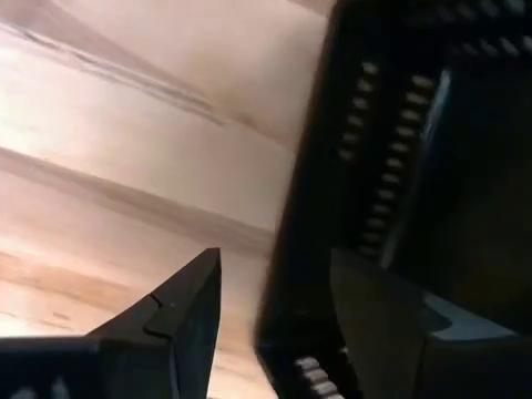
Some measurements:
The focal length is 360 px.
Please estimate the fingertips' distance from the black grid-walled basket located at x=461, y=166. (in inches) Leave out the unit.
3.8
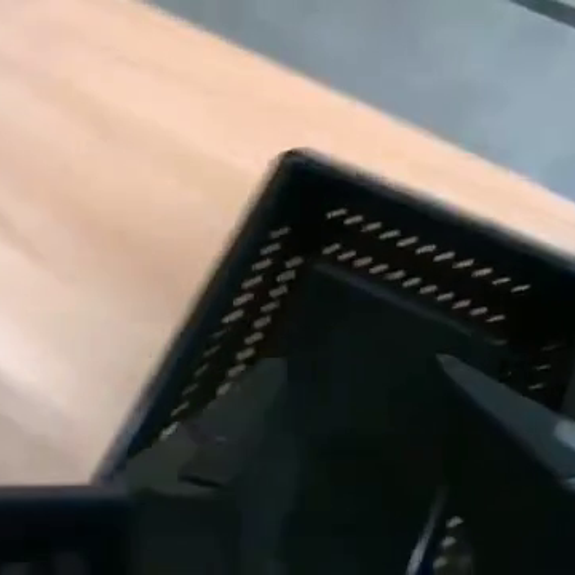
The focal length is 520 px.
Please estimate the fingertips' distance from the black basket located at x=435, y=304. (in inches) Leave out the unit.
4.2
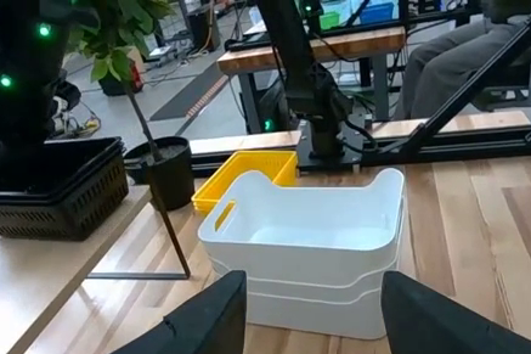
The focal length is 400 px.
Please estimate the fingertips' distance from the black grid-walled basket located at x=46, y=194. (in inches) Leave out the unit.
13.0
